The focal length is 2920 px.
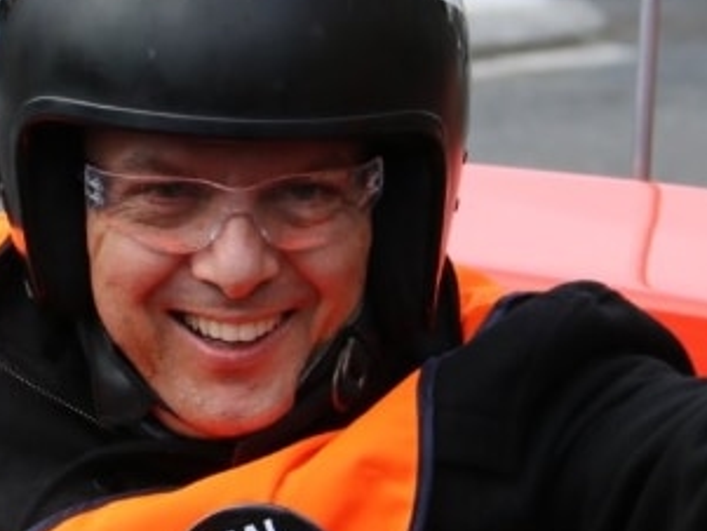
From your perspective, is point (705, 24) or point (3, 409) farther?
point (705, 24)

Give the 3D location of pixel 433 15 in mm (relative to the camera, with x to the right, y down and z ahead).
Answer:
(71, -223, 2607)

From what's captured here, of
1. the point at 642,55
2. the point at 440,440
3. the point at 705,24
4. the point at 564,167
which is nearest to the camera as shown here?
the point at 440,440

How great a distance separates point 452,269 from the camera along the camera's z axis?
2.66 m

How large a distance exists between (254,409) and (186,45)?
1.04ft

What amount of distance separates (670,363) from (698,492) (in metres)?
0.25

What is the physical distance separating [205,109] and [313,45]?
0.35ft

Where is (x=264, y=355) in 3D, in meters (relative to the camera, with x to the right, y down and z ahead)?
(-0.08, 0.08, 2.52)

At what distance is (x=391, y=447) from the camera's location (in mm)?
2341

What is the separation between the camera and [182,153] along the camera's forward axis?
99.3 inches

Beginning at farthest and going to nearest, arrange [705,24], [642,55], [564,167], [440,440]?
[705,24]
[564,167]
[642,55]
[440,440]

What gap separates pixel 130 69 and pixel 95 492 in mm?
362

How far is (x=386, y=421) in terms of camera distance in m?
2.36

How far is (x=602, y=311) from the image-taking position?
8.03 feet

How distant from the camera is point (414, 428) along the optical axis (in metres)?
2.35

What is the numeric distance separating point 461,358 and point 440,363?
0.02 meters

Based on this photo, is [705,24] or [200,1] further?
[705,24]

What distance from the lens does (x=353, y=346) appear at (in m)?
2.53

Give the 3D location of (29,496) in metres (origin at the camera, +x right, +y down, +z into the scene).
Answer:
(-0.28, 0.20, 2.52)

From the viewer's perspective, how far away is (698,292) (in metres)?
2.77

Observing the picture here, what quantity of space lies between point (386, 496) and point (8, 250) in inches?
21.0

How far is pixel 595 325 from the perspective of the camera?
2.43m
